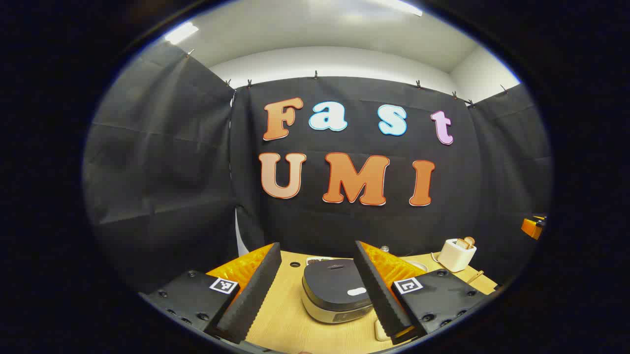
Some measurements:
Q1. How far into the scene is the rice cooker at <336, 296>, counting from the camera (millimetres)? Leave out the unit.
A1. 256

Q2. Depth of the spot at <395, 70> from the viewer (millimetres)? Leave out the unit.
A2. 822

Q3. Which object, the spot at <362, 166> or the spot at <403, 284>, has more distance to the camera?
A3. spot at <362, 166>

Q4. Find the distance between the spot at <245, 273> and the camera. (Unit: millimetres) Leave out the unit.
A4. 89

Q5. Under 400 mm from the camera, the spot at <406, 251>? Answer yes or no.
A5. No

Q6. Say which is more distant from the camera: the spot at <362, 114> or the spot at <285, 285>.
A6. spot at <362, 114>

